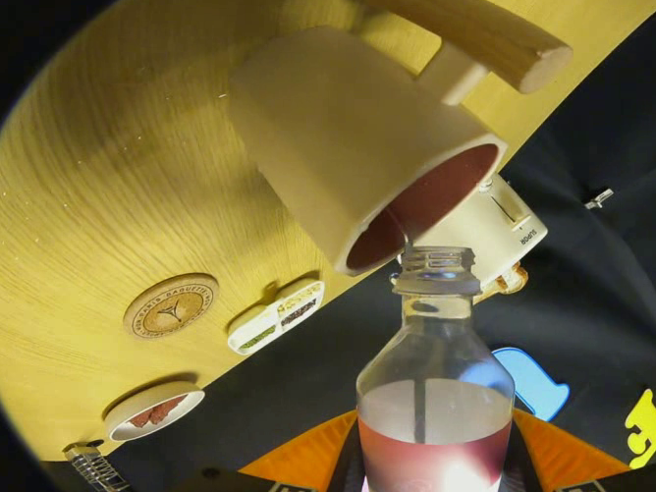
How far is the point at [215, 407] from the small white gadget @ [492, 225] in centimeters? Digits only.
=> 67.1
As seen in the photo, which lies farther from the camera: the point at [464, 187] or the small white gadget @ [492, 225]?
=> small white gadget @ [492, 225]
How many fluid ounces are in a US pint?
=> 16 fluid ounces
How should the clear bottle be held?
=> Grip it gently around the body and keep it upright so the liquid doesn't spill.
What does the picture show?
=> A light-coloured mug with a wooden handle is tipped over a clear bottle of pinkish liquid held by an orange gripper, with a toaster, a round wooden coaster and small dishes on a wooden table behind.
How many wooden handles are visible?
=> One
